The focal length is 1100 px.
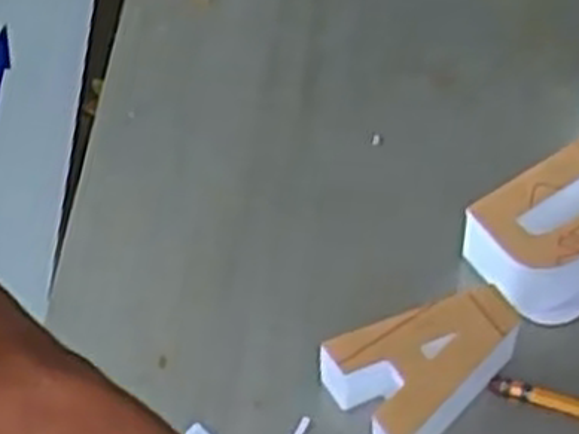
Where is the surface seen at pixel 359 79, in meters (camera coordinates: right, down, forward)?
(0.039, -0.078, 0.614)

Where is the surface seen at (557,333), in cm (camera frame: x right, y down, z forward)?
(13.1, 5.7, 53.1)

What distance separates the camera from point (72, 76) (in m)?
1.75

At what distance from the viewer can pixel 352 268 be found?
56.6 centimetres

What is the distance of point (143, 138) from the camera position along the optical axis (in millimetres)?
600

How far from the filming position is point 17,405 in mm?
263

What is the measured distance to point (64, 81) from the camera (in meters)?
1.76

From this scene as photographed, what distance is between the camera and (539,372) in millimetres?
519

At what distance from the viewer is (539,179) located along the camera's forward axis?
1.728 feet

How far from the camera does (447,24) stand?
0.64 meters

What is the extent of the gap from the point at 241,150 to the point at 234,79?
49 millimetres

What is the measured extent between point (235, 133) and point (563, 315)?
7.86 inches

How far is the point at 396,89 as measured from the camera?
0.61m

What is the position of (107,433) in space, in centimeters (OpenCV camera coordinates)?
(-4.2, 5.0, 25.8)
